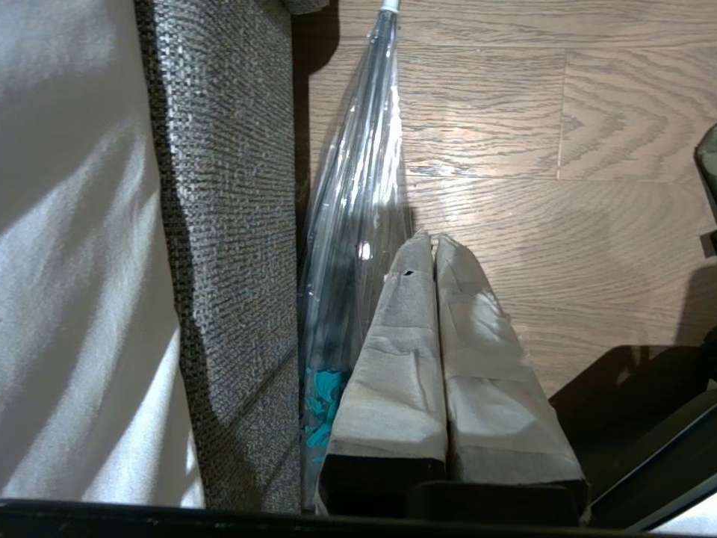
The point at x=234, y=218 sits 276 mm from the camera.
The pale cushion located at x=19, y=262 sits 135 mm from the camera.
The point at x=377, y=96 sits 487 mm from the camera.
